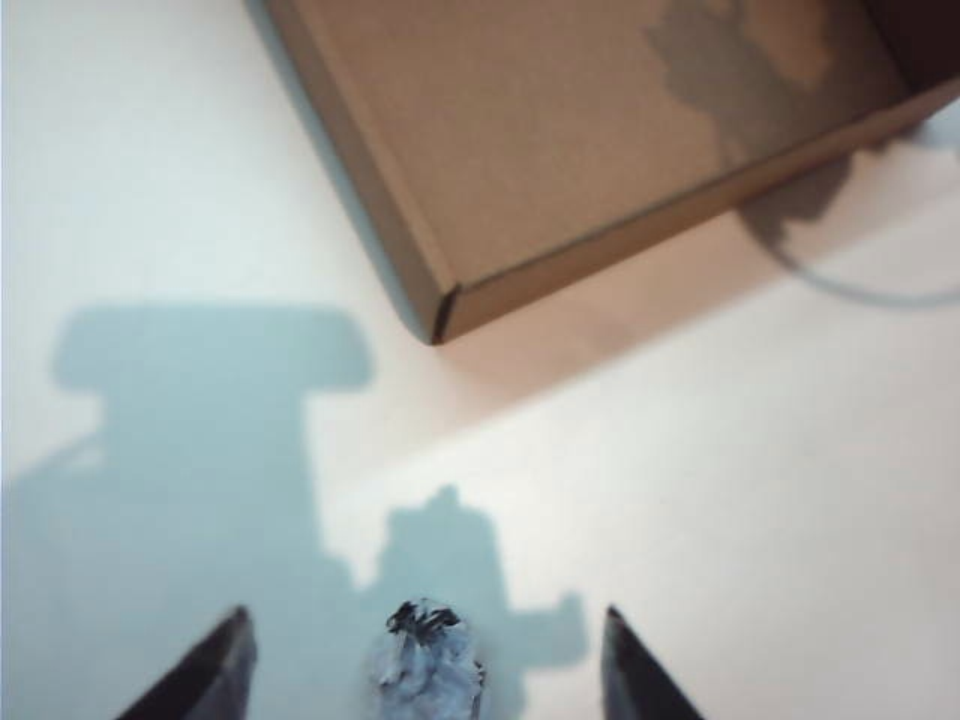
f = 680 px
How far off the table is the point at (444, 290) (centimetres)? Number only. 5.8
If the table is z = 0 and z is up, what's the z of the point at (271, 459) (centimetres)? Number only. 0.0
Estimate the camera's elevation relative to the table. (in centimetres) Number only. 21.0
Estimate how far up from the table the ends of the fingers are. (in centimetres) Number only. 11.0
